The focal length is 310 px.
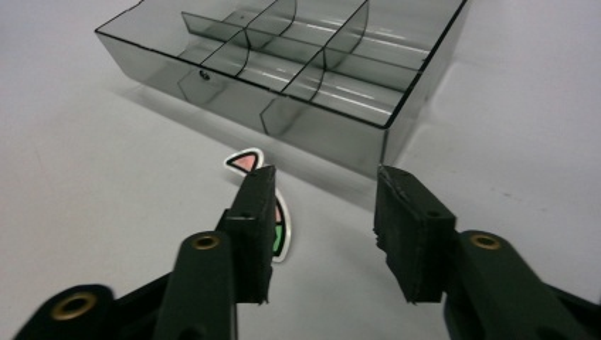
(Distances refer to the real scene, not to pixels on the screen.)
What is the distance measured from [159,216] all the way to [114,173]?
4.5cm

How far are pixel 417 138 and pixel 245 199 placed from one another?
0.115m

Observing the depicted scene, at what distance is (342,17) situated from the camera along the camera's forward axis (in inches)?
8.85

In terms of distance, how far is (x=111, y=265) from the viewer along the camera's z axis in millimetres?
139

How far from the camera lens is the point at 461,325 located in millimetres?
63

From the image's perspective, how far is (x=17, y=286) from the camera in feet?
0.451

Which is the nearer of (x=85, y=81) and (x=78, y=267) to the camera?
(x=78, y=267)

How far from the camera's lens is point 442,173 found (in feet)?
0.482

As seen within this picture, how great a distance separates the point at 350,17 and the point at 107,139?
0.548 ft

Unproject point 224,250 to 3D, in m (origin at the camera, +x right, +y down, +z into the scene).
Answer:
(-0.015, 0.017, 0.063)

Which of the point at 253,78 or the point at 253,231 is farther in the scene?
the point at 253,78

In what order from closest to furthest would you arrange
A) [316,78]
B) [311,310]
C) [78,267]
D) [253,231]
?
[253,231]
[311,310]
[78,267]
[316,78]

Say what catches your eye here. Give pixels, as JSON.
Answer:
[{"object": "clear compartment box", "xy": [284, 78]}]

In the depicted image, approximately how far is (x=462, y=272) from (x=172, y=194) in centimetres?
13.7

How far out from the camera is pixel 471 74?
18.5 centimetres

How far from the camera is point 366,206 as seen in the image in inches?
5.56

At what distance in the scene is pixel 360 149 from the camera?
0.415 feet

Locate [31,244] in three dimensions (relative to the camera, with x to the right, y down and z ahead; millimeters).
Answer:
(-132, 37, 150)
